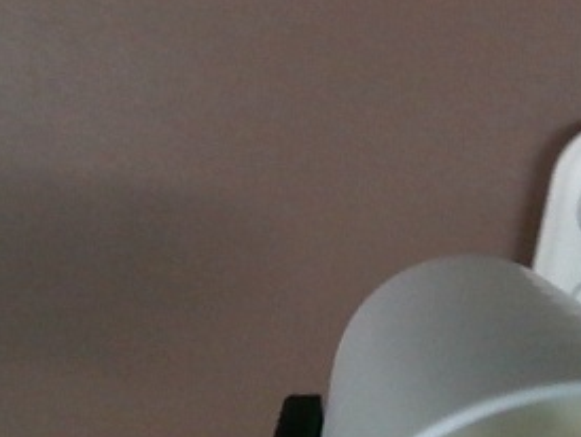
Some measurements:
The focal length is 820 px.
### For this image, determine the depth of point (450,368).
13.3 centimetres

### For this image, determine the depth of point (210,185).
37.9 centimetres

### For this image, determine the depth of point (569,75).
36.5 centimetres

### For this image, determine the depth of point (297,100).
37.4 centimetres

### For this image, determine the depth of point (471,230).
37.4 centimetres

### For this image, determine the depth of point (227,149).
37.7 centimetres

